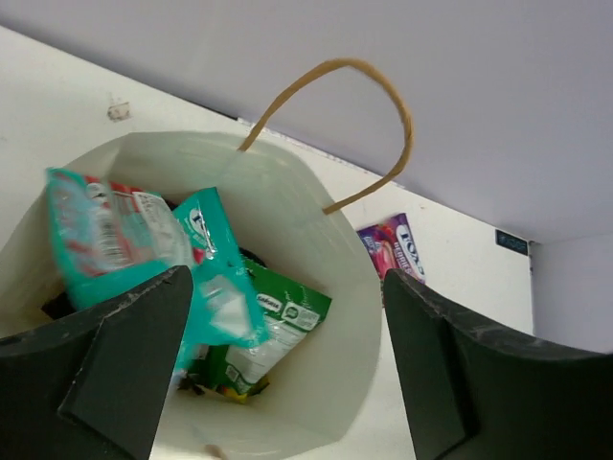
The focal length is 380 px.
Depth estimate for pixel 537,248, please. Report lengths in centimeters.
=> 84.5 cm.
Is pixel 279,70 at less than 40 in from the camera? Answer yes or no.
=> Yes.
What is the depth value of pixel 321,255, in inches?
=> 11.5 in.
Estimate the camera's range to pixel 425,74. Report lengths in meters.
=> 0.420 m.
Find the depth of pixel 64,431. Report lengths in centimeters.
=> 7.4 cm.
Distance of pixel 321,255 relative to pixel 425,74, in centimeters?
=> 26.5 cm.
